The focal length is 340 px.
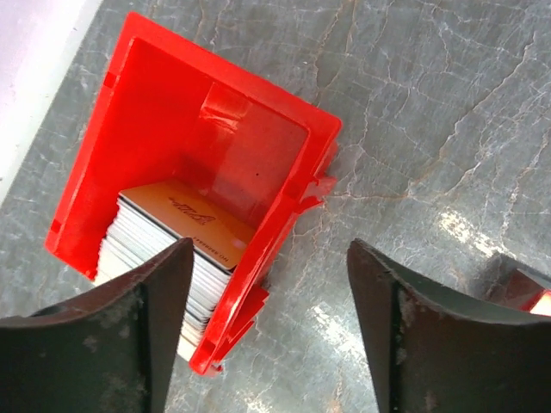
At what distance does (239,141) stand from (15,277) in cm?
27.1

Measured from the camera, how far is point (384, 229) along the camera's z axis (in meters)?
0.211

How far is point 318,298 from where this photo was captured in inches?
8.99

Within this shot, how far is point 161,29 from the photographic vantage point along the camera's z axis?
0.158 meters

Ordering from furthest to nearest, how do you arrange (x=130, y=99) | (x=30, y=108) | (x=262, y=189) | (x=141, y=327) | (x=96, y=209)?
(x=30, y=108) > (x=262, y=189) > (x=96, y=209) > (x=130, y=99) > (x=141, y=327)

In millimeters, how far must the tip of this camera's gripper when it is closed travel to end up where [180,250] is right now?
39

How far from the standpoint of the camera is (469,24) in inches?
7.35

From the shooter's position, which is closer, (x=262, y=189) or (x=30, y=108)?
(x=262, y=189)

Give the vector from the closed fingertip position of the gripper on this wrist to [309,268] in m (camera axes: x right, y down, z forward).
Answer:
(0.026, 0.024, 0.079)

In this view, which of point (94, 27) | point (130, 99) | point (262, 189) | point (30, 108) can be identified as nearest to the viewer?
point (130, 99)

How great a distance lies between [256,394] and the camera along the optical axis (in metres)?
0.250

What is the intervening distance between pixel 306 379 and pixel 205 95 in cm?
21.3

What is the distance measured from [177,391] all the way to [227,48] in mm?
268

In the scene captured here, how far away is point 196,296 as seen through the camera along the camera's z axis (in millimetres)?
190

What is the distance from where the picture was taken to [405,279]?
9.7cm

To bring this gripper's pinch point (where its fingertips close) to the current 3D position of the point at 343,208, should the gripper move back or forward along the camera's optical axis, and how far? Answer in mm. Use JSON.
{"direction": "forward", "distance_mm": 68}

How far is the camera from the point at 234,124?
236 mm

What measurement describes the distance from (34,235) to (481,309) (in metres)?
0.360

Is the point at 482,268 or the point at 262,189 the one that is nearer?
the point at 482,268

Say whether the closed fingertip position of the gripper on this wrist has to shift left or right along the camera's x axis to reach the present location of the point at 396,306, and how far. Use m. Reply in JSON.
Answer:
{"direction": "right", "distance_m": 0.036}

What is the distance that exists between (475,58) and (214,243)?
18.2 cm

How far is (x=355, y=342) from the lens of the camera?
223mm

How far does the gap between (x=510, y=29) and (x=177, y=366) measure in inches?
12.51

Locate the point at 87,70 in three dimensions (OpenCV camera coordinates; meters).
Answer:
(-0.154, -0.113, 0.275)

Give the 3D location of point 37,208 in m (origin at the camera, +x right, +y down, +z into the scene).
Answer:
(-0.218, 0.001, 0.307)

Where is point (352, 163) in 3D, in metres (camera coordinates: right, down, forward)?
(0.050, -0.028, 0.214)

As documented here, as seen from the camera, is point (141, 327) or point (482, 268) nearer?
point (141, 327)
